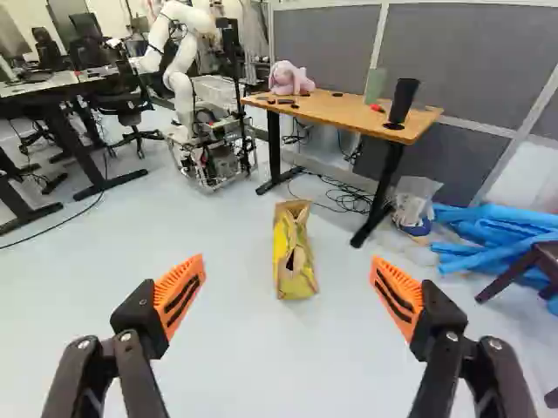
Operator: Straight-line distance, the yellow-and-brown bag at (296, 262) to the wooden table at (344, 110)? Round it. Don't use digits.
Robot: eighty-three centimetres
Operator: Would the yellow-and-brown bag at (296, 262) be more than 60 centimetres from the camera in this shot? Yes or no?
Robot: yes
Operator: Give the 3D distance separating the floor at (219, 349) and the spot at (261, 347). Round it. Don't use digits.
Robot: eighteen centimetres
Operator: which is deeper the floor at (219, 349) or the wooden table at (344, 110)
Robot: the wooden table
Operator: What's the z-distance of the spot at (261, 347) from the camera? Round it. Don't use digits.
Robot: eighty-eight centimetres
